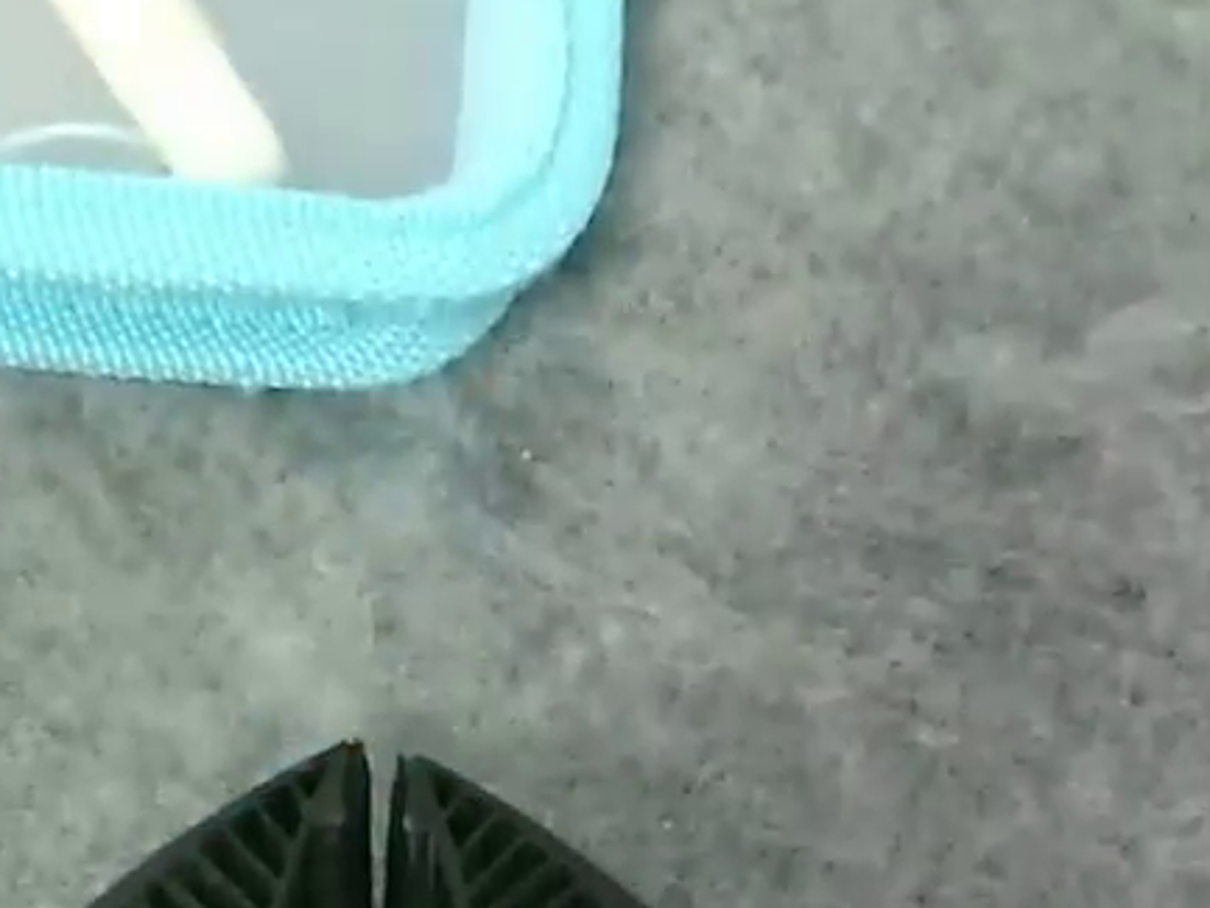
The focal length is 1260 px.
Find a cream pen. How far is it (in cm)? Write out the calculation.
Location: (129, 40)
Endpoints: (98, 72), (196, 7)
Apparent size = sqrt((196 - 98)^2 + (72 - 7)^2) = 118 px
Physical size: about 1.3 cm
Depth = focal length * physical size / apparent size = 1260 * 1.3 / 118 = 13.9 cm
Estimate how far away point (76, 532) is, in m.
0.137
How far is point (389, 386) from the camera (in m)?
0.141
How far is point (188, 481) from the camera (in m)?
0.138
